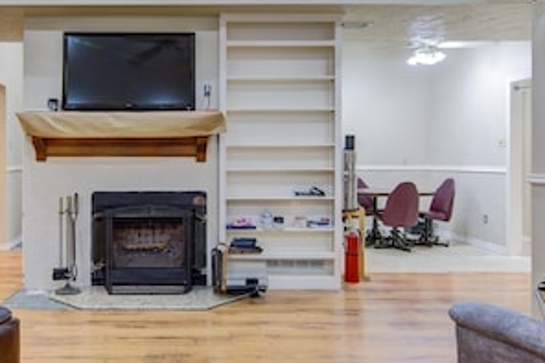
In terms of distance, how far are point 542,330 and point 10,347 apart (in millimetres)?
1531

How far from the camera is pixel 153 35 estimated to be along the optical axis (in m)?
4.56

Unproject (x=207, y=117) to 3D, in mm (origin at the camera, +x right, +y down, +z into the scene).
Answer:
(-557, -517, 4407)

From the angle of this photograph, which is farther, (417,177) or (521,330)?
(417,177)

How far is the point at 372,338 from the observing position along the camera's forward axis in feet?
11.5

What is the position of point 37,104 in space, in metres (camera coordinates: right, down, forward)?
(-2.05, -0.67, 4.46)

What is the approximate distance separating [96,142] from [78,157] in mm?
211

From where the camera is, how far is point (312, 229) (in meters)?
4.93

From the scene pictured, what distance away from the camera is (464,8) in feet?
15.8

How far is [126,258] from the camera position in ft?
14.5

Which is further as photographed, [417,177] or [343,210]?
[417,177]

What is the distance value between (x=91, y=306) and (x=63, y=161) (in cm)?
137

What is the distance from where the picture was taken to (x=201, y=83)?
4.77 meters

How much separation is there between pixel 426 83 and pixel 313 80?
4.59 m

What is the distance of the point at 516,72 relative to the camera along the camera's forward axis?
24.0 ft

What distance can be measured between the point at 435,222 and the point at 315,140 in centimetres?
427

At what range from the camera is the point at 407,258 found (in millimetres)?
6804

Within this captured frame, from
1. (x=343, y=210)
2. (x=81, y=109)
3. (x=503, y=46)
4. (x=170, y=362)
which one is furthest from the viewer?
(x=503, y=46)

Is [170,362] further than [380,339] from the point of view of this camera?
No

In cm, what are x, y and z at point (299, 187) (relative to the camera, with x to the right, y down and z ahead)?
(21, 6, 501)

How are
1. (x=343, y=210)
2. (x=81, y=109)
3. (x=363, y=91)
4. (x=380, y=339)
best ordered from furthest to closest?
(x=363, y=91) > (x=343, y=210) > (x=81, y=109) > (x=380, y=339)

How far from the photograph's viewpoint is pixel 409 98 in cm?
904

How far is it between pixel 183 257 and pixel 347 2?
8.09ft
